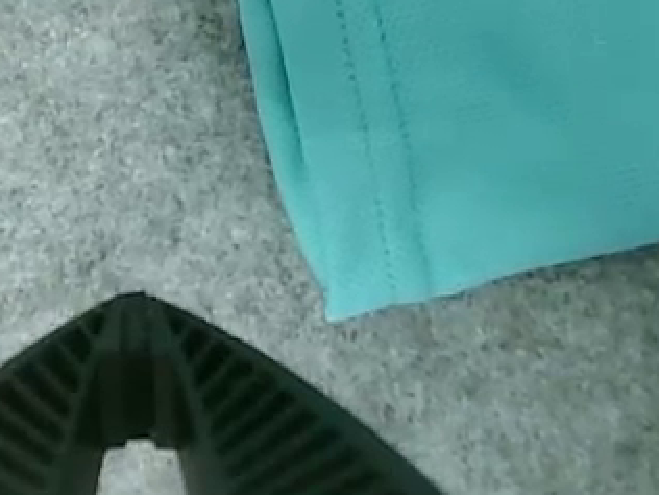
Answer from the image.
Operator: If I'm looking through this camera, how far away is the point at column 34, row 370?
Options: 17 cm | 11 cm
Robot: 11 cm
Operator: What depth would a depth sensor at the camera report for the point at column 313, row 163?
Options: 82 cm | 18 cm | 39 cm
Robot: 18 cm
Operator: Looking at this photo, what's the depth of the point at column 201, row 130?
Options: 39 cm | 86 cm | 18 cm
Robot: 18 cm
